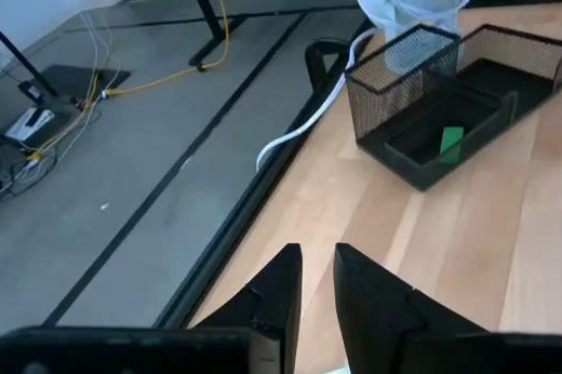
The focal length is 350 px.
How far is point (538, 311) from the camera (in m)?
0.252
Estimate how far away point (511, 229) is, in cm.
29.6
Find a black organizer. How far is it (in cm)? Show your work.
Location: (440, 81)
Endpoints: (362, 148), (519, 31)
Apparent size = √((519 − 362)² + (148 − 31)²) = 196 px
Physical size ≈ 21.4 cm
Depth = focal length × physical size / apparent size = 350 × 21.4 / 196 = 38.2 cm
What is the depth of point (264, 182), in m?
0.398
